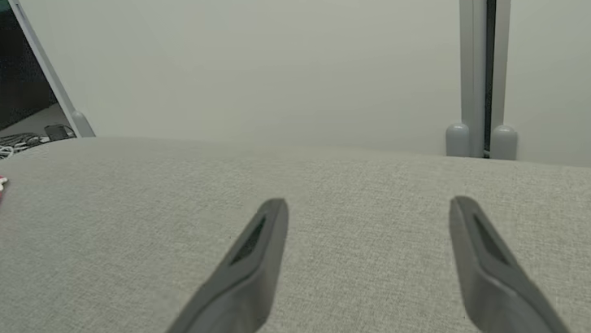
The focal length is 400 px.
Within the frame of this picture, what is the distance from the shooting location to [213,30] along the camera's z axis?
744 millimetres

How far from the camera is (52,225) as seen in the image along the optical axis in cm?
34.1

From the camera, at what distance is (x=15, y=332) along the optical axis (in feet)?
0.794

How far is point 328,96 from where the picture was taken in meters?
0.687

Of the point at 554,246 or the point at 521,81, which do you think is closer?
the point at 554,246

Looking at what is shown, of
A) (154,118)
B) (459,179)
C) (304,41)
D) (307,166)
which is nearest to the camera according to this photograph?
(459,179)

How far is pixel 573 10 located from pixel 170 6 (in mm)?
652

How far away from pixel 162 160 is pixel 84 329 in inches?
7.97

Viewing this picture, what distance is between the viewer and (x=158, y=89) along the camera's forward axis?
0.895 m

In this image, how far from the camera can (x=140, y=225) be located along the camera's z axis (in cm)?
31.2

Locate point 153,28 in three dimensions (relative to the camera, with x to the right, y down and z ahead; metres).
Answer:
(-0.267, -0.262, 0.816)

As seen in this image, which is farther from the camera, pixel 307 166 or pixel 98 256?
pixel 307 166

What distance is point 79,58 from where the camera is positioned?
971 mm

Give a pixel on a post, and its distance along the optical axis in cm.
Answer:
(477, 10), 50.9 cm

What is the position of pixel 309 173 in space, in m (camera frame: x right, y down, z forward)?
(0.011, 0.006, 0.326)

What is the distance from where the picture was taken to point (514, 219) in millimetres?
220

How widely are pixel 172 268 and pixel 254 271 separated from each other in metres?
0.181

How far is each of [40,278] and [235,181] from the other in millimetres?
143
